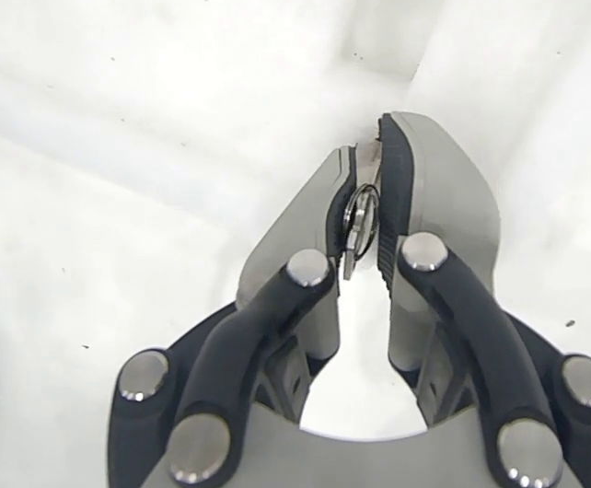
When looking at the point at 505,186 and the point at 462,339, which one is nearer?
the point at 462,339

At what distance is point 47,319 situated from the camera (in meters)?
0.272

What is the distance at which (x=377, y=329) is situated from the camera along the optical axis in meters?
0.207

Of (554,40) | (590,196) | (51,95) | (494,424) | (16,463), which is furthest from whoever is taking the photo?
(16,463)

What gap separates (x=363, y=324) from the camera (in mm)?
208

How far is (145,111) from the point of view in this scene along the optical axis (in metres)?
0.183

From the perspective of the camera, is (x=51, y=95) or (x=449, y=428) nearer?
(x=449, y=428)

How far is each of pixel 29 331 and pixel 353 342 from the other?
184 mm

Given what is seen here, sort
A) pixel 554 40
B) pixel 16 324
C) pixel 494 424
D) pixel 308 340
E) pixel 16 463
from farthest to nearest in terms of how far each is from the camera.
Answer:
pixel 16 463
pixel 16 324
pixel 554 40
pixel 308 340
pixel 494 424

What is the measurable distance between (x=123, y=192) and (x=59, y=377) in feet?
0.463

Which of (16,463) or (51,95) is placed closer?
(51,95)

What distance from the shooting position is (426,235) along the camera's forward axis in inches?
3.43

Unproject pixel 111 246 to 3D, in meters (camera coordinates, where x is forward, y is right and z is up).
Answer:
(0.230, -0.086, 0.000)

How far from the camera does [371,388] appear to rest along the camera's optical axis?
0.227 m

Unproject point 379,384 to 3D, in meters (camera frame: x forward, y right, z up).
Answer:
(0.224, 0.040, -0.067)

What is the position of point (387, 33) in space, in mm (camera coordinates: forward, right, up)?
(134, 29, 69)

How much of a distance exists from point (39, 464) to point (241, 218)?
264mm

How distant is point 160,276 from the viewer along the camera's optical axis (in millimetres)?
230

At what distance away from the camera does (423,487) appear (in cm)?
6.2

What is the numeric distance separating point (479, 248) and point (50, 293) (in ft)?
0.774

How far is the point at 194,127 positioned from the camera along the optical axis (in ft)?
0.589

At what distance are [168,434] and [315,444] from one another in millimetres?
24

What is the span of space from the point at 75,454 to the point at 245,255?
0.693ft
